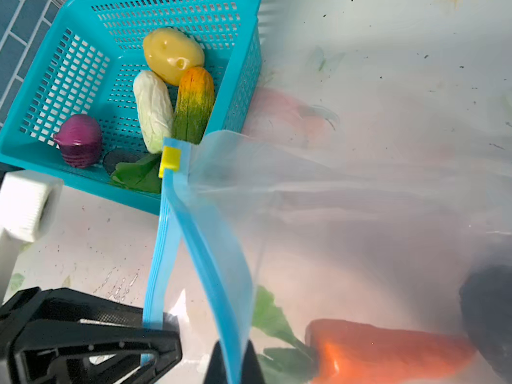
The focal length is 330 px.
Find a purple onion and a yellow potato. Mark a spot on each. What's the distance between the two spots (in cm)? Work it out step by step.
Purple onion: at (81, 141), depth ≈ 46.9 cm
Yellow potato: at (173, 56), depth ≈ 43.9 cm
Difference in the image plane ≈ 17.2 cm
Depth difference = 46.9 − 43.9 = 3.0 cm
Distance = √(difference in the image plane² + depth difference²) = √(17.2² + 3.0²) = 17.5 cm
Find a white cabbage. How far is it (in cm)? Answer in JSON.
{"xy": [154, 109], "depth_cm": 43.4}
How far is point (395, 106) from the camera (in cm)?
34.5
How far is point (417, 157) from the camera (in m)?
0.319
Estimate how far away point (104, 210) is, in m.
0.475
